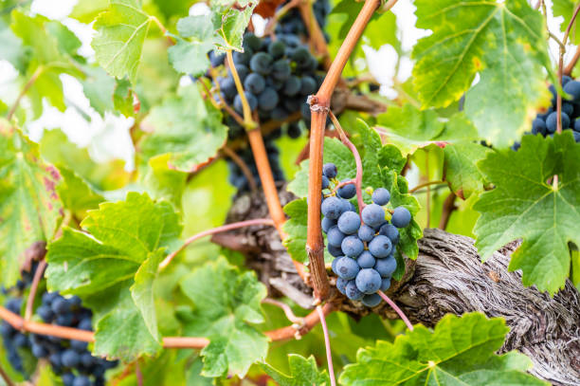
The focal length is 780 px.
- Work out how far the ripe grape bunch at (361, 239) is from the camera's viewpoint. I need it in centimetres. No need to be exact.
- 55cm.
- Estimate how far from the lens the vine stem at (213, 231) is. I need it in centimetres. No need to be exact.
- 72cm.
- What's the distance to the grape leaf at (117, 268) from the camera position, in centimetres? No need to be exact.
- 69cm.
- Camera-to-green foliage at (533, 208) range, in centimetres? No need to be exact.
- 57cm.
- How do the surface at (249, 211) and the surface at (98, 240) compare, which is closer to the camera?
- The surface at (98, 240).
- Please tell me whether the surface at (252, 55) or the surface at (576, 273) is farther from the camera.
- The surface at (252, 55).
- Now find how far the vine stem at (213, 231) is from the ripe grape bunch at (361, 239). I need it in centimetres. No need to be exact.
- 21cm.
